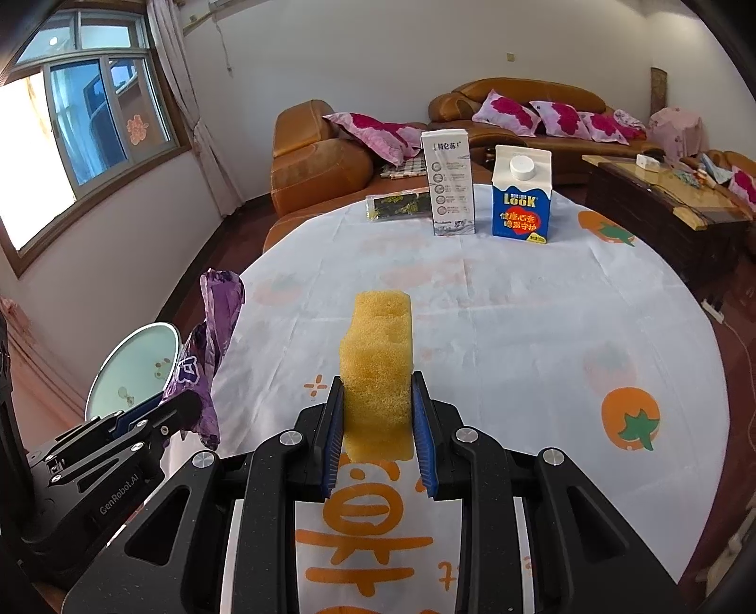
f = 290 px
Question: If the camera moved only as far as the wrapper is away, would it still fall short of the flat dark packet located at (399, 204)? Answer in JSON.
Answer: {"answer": "yes"}

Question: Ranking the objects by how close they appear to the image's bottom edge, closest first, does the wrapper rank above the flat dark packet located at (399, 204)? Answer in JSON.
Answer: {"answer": "yes"}

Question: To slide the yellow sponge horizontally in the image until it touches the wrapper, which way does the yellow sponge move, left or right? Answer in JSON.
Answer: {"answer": "left"}

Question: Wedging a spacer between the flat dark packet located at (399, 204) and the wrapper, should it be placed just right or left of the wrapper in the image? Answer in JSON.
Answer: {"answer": "right"}

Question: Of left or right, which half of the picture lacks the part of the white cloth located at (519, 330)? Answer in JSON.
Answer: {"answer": "left"}

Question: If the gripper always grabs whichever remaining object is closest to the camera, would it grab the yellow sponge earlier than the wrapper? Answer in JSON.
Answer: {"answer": "yes"}

